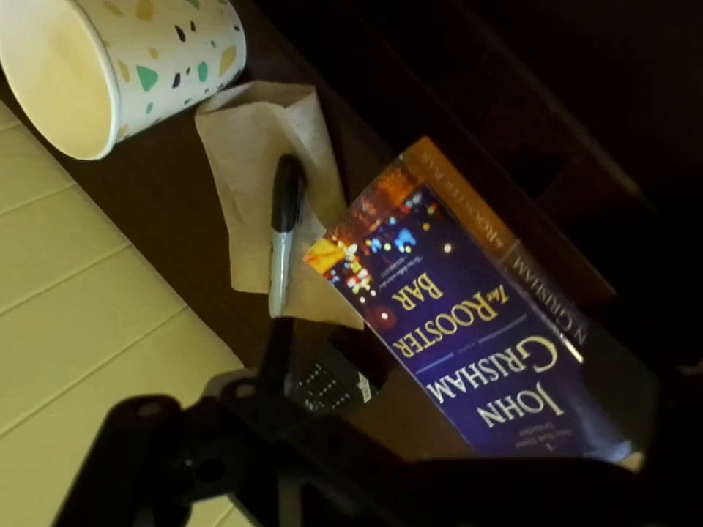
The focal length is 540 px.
closest between the napkin at column 244, row 189 and point column 96, row 380:
napkin at column 244, row 189
closest between point column 105, row 356 and the marker at column 285, row 211:
marker at column 285, row 211
closest between point column 202, row 488 and point column 324, row 225:
point column 202, row 488
